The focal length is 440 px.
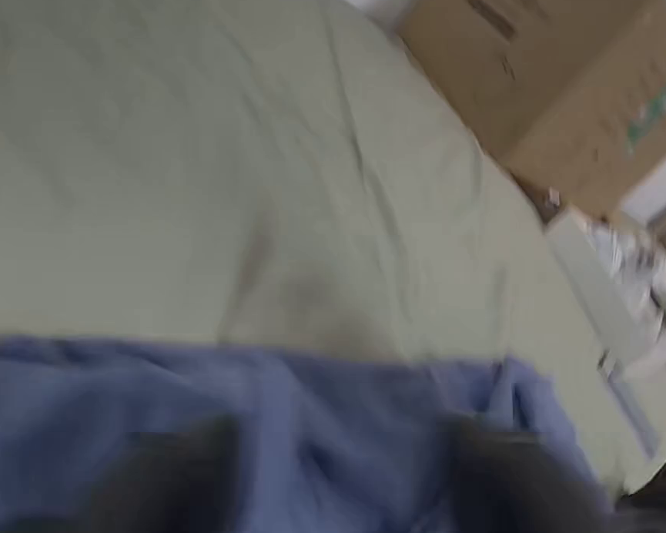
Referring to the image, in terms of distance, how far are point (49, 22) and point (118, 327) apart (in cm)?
29.3

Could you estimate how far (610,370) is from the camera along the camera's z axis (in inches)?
21.02

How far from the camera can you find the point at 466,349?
0.359 metres

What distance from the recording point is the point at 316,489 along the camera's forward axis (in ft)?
0.652

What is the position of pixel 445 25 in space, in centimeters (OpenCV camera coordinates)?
(28.2, -59.9, 96.2)

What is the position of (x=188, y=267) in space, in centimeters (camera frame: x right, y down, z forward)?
(-8.3, 0.1, 24.3)

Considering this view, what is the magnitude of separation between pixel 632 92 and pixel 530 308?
1.946 feet

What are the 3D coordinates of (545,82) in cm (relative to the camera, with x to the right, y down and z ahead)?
(41.0, -35.0, 72.7)

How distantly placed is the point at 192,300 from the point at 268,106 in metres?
0.247

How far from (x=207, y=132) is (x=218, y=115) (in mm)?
31

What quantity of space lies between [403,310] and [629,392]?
1.473ft

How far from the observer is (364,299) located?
31.9 cm

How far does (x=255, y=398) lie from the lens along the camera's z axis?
20.3 cm

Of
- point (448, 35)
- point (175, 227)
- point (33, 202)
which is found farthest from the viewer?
point (448, 35)

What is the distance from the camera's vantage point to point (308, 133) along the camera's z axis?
1.379 ft

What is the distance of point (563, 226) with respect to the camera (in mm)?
685

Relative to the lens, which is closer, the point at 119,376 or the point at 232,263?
the point at 119,376

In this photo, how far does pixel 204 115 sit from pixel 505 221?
0.459m

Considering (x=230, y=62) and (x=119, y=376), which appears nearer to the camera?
(x=119, y=376)

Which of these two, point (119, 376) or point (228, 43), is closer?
point (119, 376)

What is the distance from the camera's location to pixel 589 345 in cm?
54.5

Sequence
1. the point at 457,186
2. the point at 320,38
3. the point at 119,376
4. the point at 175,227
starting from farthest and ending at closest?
the point at 320,38 > the point at 457,186 > the point at 175,227 > the point at 119,376

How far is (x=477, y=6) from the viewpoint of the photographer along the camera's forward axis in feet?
2.881
